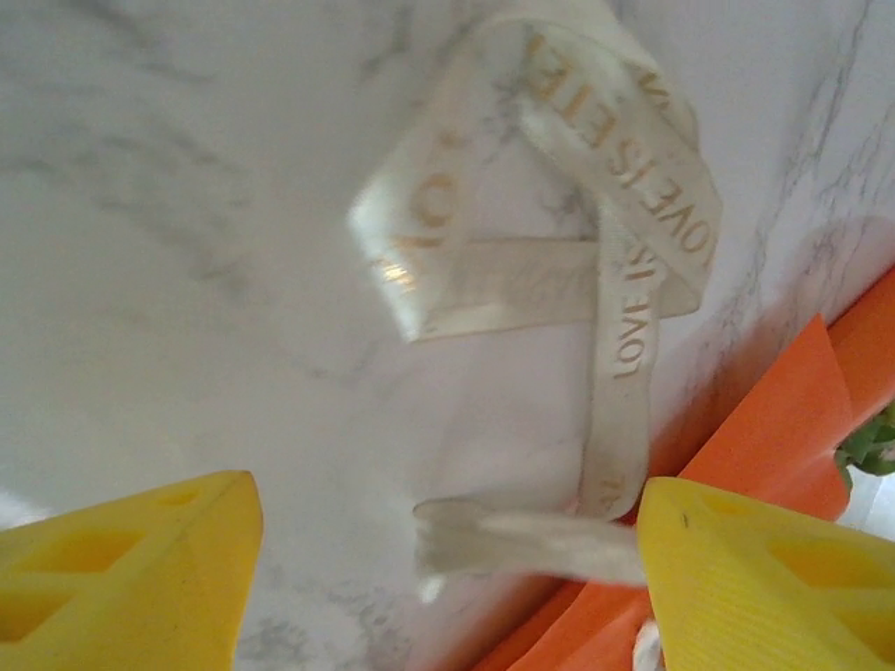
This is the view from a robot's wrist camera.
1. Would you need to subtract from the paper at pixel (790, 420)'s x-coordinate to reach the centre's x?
Yes.
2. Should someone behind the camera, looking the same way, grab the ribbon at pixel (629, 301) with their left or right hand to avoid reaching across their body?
Right.
